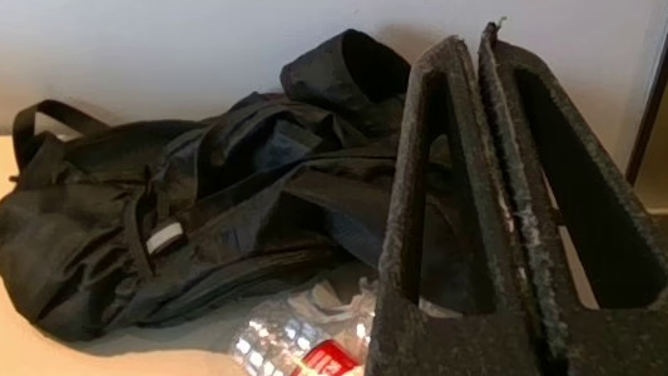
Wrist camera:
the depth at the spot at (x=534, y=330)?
3.3 inches.
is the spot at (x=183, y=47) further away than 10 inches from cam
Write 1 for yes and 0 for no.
1
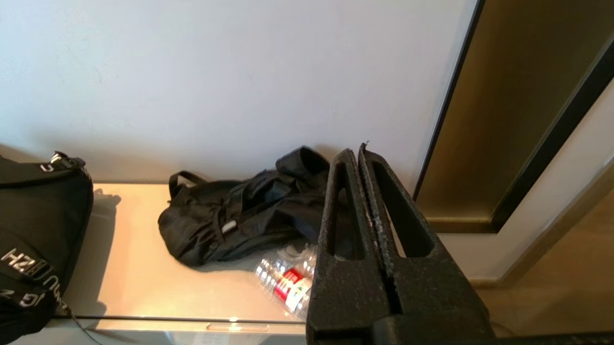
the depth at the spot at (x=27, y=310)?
20.6 inches.
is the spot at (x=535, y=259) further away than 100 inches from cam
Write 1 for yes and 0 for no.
0
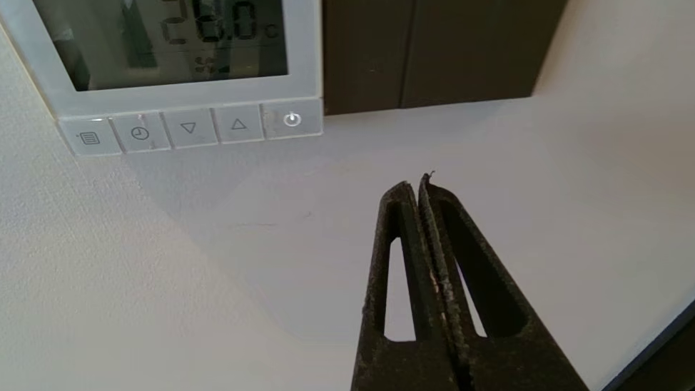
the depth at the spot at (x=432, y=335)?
3.3 inches.
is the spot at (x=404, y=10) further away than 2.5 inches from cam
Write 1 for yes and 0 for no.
1
